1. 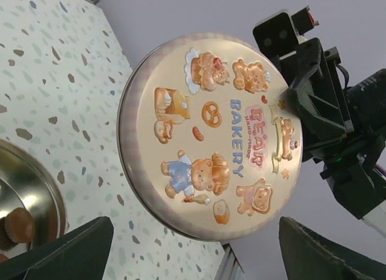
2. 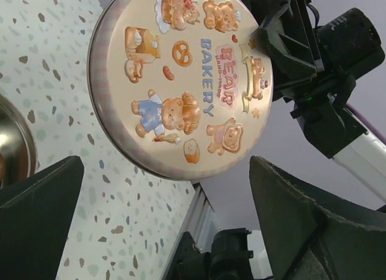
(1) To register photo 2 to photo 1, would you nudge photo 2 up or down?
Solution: Down
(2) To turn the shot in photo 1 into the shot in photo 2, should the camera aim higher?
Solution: No
